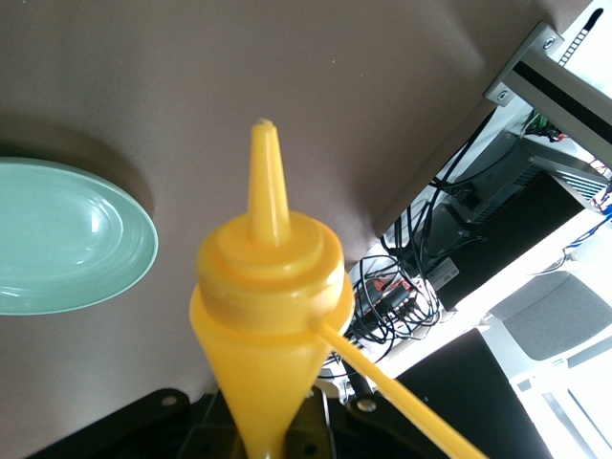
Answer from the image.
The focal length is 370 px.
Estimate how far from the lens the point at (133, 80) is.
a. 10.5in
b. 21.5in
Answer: a
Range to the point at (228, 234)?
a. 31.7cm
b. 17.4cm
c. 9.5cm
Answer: c
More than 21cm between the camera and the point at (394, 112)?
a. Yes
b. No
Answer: a
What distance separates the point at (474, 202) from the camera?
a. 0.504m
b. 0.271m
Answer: a
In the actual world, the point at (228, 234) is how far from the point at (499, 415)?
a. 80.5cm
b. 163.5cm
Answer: a
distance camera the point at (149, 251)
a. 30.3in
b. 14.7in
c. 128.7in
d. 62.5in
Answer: b
